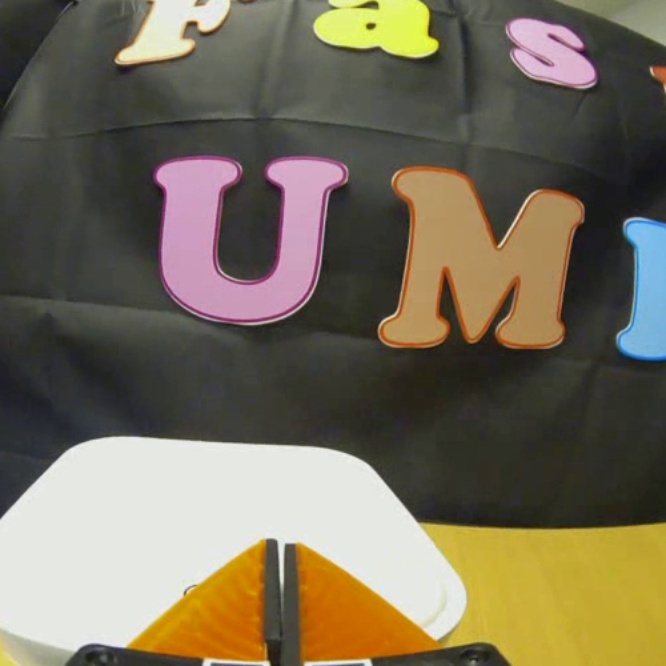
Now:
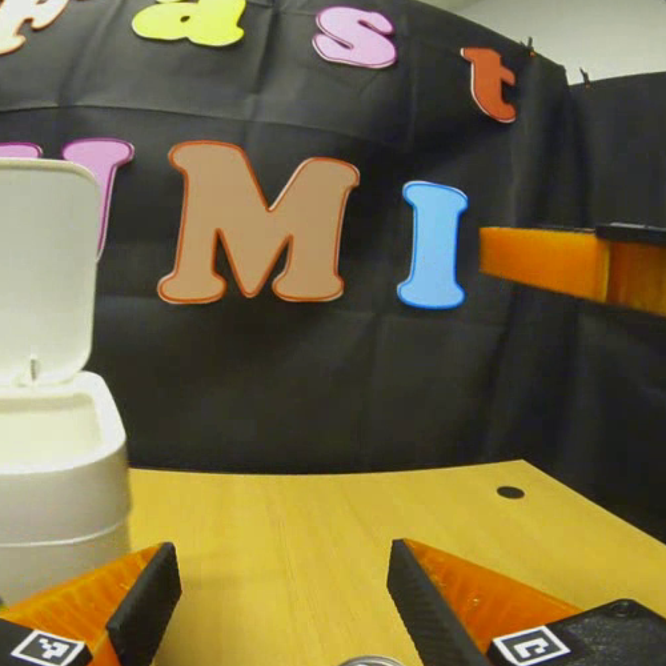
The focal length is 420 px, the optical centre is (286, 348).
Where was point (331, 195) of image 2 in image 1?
[557, 232]
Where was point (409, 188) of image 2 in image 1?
[630, 225]
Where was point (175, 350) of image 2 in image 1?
[385, 394]
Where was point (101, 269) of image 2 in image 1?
[315, 304]
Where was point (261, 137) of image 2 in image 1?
[481, 164]
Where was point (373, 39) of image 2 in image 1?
[569, 55]
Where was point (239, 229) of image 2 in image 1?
[466, 268]
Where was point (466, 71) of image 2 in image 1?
[661, 93]
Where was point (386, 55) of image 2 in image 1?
[587, 74]
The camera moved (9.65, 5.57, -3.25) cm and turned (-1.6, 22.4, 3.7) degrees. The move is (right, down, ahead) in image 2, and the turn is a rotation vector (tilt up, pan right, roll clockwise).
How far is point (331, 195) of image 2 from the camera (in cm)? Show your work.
Match in image 1: (557, 232)
Lens distortion: too large to triangulate
Depth by eye ~ 67.5 cm
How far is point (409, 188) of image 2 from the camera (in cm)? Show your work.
Match in image 1: (630, 225)
Lens distortion: too large to triangulate
Depth by eye ~ 69.2 cm
